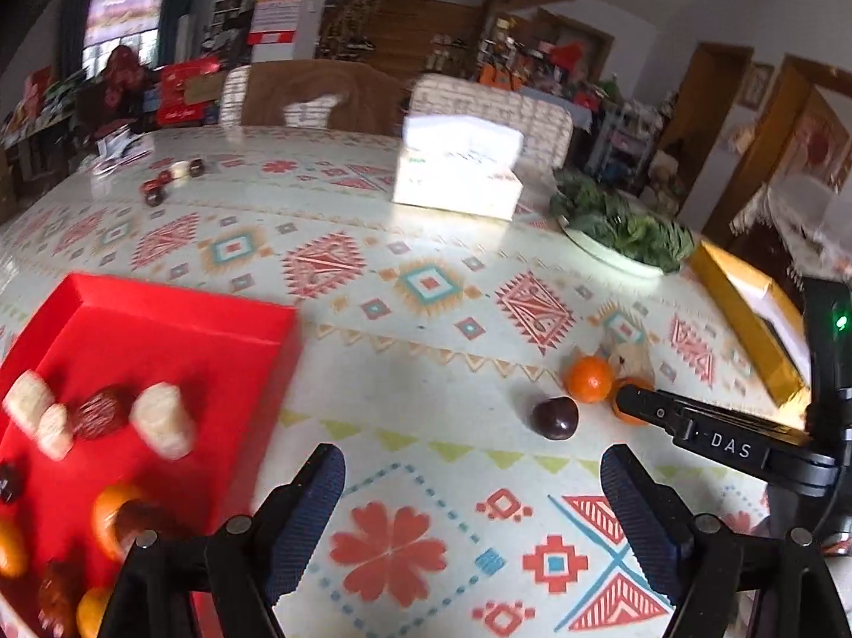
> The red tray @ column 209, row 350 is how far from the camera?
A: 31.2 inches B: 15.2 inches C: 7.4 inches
C: 7.4 inches
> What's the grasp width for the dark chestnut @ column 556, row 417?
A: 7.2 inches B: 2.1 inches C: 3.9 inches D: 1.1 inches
D: 1.1 inches
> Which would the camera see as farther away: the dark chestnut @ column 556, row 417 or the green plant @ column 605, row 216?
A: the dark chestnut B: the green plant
B: the green plant
